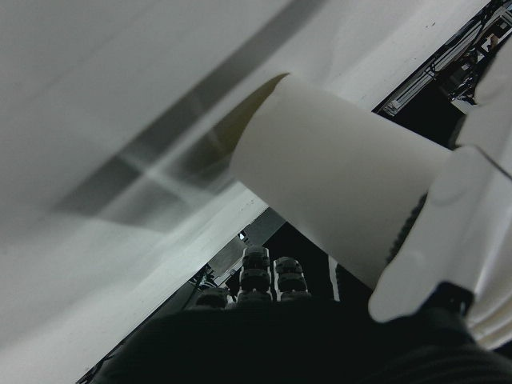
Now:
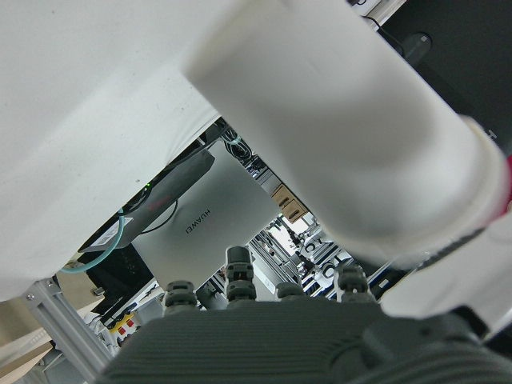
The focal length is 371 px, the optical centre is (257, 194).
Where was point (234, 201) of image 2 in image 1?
hidden
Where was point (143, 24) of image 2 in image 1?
[76, 320]
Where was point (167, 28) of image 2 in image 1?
[107, 302]
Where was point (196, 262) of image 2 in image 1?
out of view
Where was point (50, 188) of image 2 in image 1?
out of view
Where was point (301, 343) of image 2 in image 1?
on the gripper
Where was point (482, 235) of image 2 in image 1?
on the gripper
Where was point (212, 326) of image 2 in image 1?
on the gripper
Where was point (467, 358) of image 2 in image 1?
on the gripper
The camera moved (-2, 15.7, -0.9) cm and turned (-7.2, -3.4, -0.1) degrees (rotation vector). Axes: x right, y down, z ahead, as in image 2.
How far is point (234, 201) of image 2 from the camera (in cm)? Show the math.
Same point in image 1: hidden, so can't triangulate
Estimated depth ≈ 80.4 cm
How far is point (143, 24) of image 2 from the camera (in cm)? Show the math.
Same point in image 1: (76, 320)
Lens distortion: small
With the camera's turn undone = (76, 320) rotated by (7.2, 3.4, 0.1) degrees = (108, 267)
Disparity in y = 267 - 24 = 243 px
Pixels from centre = 267 - 194 = 73 px
Depth = (focal length · move down - pixels from centre · move ahead) / disparity = (371 · 15.7 - 73 · (-0.9)) / 243 = (5824.7 - (-65.7)) / 243 = 5890.4 / 243 = 24.2 cm
